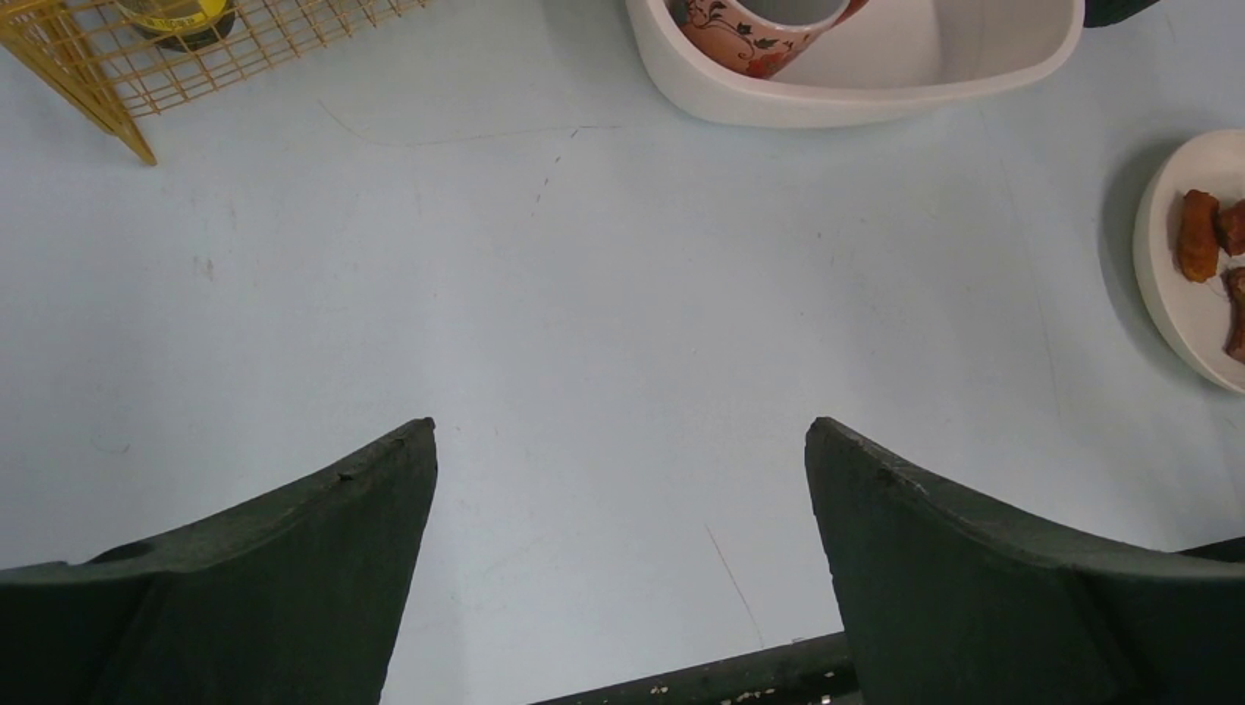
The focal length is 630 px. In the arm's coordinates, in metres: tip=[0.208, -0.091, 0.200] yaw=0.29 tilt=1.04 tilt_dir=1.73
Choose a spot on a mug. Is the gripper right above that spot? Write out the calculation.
Mug: at (749, 33)
Where the gripper would land: (545, 445)
Error right in the image ≈ 0.084 m
Error up in the image ≈ 0.190 m
Image right, in the arm's axes = (cos(yaw), sin(yaw)) = (cos(0.29), sin(0.29)) = (0.958, 0.286)
Image up, in the arm's axes = (-sin(yaw), cos(yaw)) = (-0.286, 0.958)
Move = error right × image right + error up × image up = 0.084 × (0.958, 0.286) + 0.190 × (-0.286, 0.958) = (0.026, 0.206) m
Goal = tip + move = (0.208, -0.091) + (0.026, 0.206) = (0.234, 0.115) m
Distance to move = √(0.026² + 0.206²) = 0.208 m
Lined up (within 0.02 m)? 0.208 ≥ 0.02, so no
